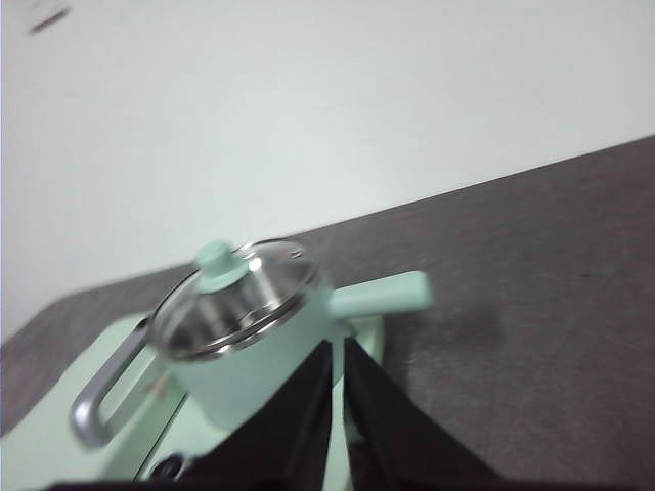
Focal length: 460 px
Input: From the wrist cam's point of view, where is the chrome handle at column 94, row 434 relative to the gripper's aim, horizontally and vertically in meters? Digits only. Use signs: + is right and down.
Output: (-0.189, 0.199)
Input: what's the side-to-side gap from the fingers to the lid
Measure in meters. Digits only. Count right as positive.
Output: -0.084
Input: Along the gripper's pointing direction, how far is the fingertip plane from the chrome handle at column 94, row 434 in meters? Digits only.
Output: 0.181
